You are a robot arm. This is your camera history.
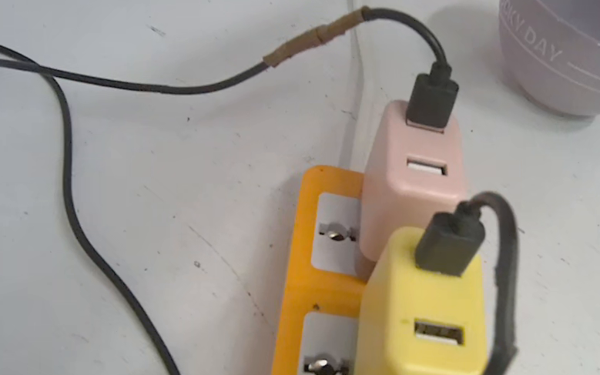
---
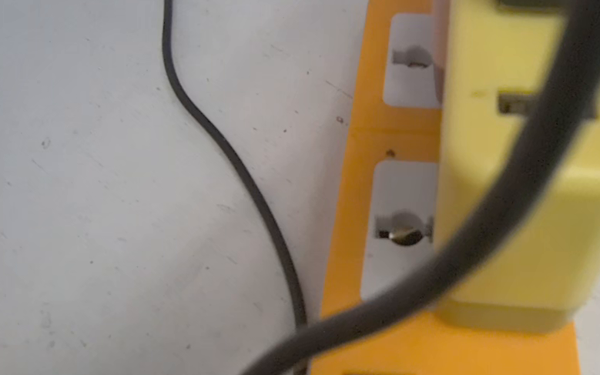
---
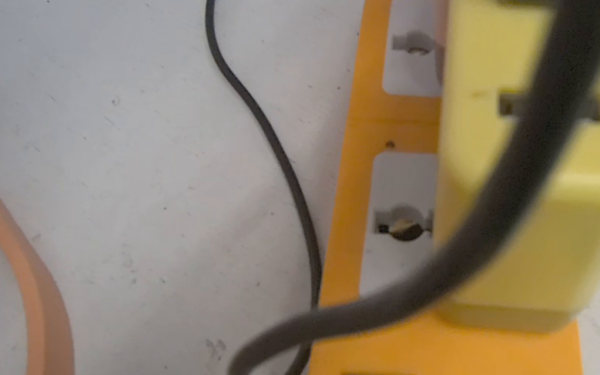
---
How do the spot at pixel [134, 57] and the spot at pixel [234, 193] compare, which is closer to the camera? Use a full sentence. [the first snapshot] Looking at the spot at pixel [134, 57] and the spot at pixel [234, 193], the camera sits closer to the spot at pixel [234, 193].
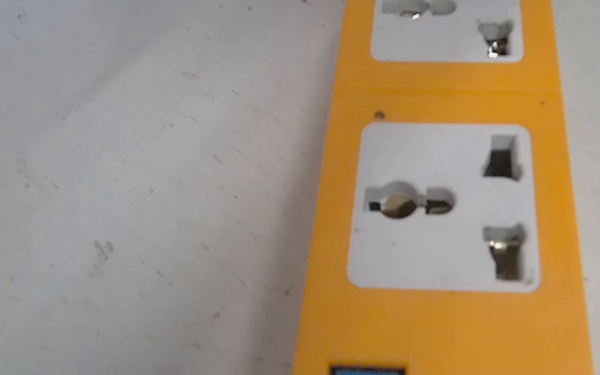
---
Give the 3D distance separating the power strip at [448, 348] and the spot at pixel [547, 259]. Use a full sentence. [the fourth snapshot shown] In the real scene, the power strip at [448, 348] and the spot at pixel [547, 259] are separated by 2.4 cm, point to point.
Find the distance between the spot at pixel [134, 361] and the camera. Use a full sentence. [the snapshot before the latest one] The camera's distance to the spot at pixel [134, 361] comes out to 13.8 cm.
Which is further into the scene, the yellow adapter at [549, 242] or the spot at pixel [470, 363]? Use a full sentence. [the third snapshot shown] Of the pair the yellow adapter at [549, 242] and the spot at pixel [470, 363], the one farther out is the spot at pixel [470, 363].
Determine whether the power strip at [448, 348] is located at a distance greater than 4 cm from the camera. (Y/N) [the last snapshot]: Y
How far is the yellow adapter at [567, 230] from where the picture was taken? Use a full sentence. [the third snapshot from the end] The depth of the yellow adapter at [567, 230] is 6.9 cm.
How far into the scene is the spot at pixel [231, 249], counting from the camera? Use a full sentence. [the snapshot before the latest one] The camera sees the spot at pixel [231, 249] at a depth of 15.1 cm.
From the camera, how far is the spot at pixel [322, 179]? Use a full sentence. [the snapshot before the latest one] The camera sees the spot at pixel [322, 179] at a depth of 15.7 cm.
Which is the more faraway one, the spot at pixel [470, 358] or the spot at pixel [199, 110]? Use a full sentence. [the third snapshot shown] Comparing how far the spot at pixel [470, 358] and the spot at pixel [199, 110] are from the camera, the farther is the spot at pixel [199, 110].
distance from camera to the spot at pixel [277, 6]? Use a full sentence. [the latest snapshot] The camera sees the spot at pixel [277, 6] at a depth of 17.3 cm.
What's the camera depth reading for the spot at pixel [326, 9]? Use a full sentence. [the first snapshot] Looking through the camera, the spot at pixel [326, 9] is about 33.7 cm away.
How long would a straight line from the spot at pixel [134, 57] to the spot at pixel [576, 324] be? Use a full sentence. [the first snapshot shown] The direct distance between the spot at pixel [134, 57] and the spot at pixel [576, 324] works out to 24.5 cm.
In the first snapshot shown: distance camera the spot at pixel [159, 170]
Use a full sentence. The camera depth at the spot at pixel [159, 170] is 23.1 cm.
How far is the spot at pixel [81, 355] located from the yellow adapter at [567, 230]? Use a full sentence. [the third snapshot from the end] The Euclidean distance from the spot at pixel [81, 355] to the yellow adapter at [567, 230] measures 11.6 cm.
